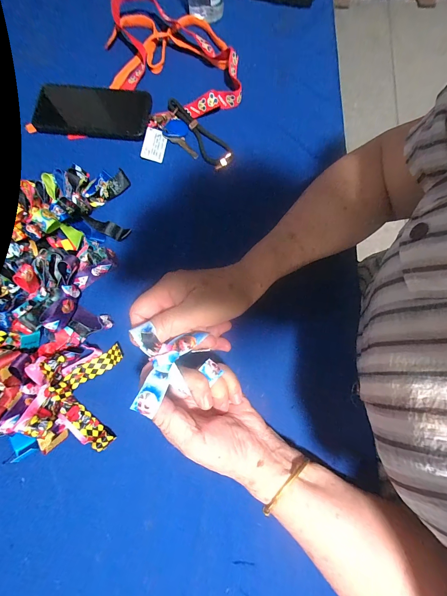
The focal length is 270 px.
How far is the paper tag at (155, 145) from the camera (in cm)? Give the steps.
Edges: (158, 129), (150, 161)
Actual span across the view ≈ 4.7 cm
Span in pixels = √((158 - 150)² + (161 - 129)²) = 33 px
Depth = focal length · actual span / span in pixels = 270 · 4.7 / 33 = 38.5 cm
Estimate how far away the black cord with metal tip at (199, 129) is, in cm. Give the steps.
Edges: (167, 107), (230, 162)
Actual span across the view ≈ 11.8 cm
Span in pixels = √((230 - 167)² + (162 - 107)²) = 84 px
Depth = focal length · actual span / span in pixels = 270 · 11.8 / 84 = 37.9 cm
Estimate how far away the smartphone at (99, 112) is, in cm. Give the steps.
Edges: (34, 108), (150, 118)
Actual span across the view ≈ 16.9 cm
Span in pixels = √((150 - 34)² + (118 - 108)²) = 116 px
Depth = focal length · actual span / span in pixels = 270 · 16.9 / 116 = 39.3 cm
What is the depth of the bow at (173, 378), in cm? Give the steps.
Edges: (149, 322), (150, 419)
Actual span across the view ≈ 8.9 cm
Span in pixels = √((150 - 149)² + (419 - 322)²) = 97 px
Depth = focal length · actual span / span in pixels = 270 · 8.9 / 97 = 24.8 cm
